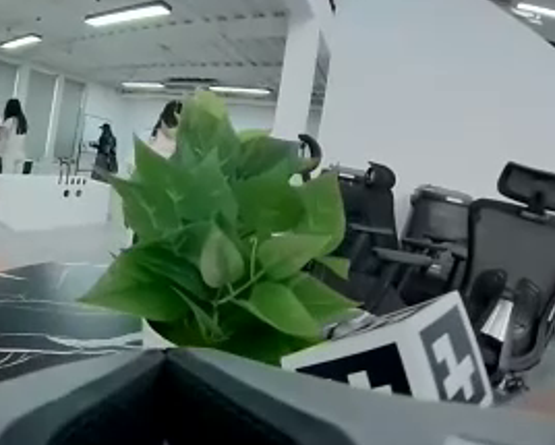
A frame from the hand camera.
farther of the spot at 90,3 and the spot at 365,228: The spot at 90,3
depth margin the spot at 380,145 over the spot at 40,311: 3.27 m
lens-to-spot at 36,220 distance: 2.98 m
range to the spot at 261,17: 3.21 m
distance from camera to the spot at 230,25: 3.35 m
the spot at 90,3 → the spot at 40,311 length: 4.05 m
